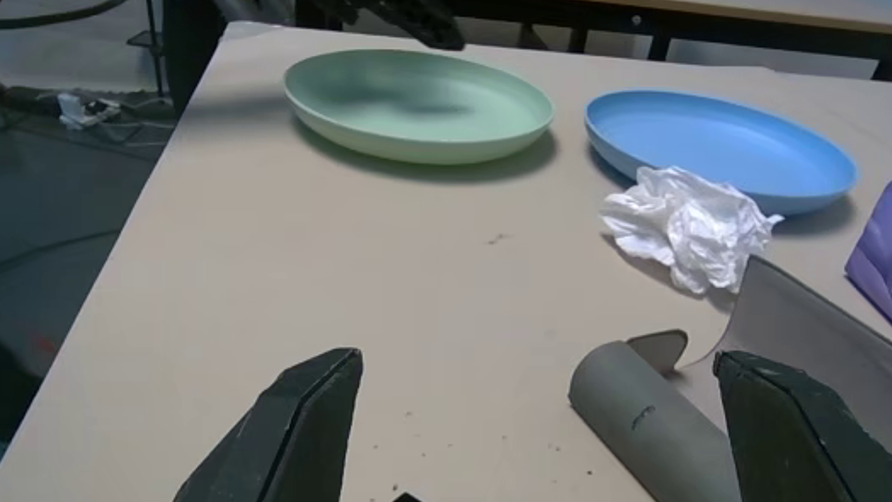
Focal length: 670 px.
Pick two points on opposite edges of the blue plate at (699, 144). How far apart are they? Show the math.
Actual size ≈ 18.6 cm
Edges: (587, 115), (853, 185)
Apparent size = √((853 - 587)² + (185 - 115)²) = 275 px
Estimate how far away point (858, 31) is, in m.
1.288
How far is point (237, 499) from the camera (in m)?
0.081
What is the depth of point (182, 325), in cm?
26.2
